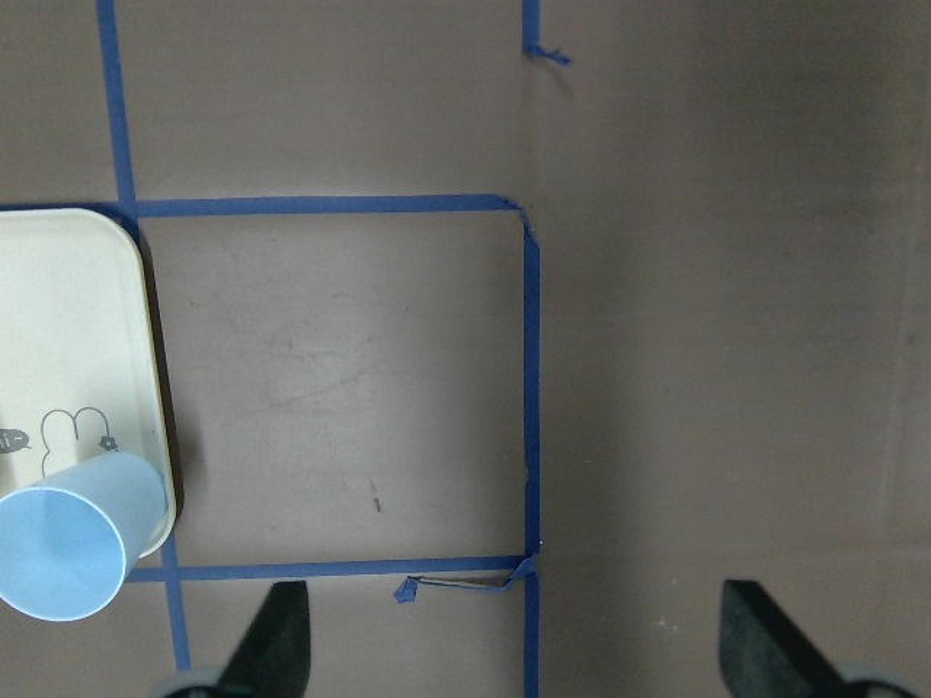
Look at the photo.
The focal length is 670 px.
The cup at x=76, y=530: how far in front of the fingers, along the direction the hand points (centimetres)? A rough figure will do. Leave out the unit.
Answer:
24
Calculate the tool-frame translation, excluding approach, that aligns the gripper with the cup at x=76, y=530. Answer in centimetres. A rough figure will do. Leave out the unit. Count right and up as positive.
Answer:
(-26, -8)
